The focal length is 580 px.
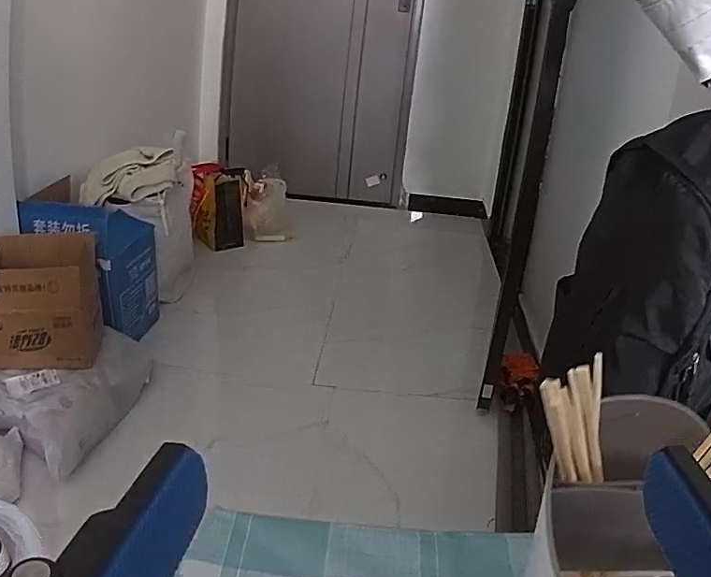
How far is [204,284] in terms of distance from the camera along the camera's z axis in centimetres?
173.2

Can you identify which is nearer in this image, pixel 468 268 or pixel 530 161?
pixel 530 161

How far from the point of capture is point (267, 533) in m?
0.407

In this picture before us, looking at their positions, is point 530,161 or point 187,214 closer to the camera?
point 530,161

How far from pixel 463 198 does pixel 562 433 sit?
238.3 centimetres

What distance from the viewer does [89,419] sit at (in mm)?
1006

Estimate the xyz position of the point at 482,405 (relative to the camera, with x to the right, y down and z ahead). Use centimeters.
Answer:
(27.8, 26.0, 123.8)

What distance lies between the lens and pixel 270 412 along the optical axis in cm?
121.0

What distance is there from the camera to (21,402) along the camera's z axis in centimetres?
94.0

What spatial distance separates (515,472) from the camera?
104.1 centimetres

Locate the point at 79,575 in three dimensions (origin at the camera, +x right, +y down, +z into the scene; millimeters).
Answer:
(-41, 41, 69)

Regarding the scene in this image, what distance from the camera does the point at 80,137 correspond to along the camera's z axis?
1.478 meters

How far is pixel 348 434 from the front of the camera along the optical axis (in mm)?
1167

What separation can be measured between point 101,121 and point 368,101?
124.2cm

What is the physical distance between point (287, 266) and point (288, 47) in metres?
1.090

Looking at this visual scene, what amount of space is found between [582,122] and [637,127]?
1.071 ft

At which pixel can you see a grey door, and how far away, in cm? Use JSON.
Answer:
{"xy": [330, 8], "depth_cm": 229.0}

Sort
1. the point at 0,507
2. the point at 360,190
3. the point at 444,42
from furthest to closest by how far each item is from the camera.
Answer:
the point at 360,190, the point at 444,42, the point at 0,507
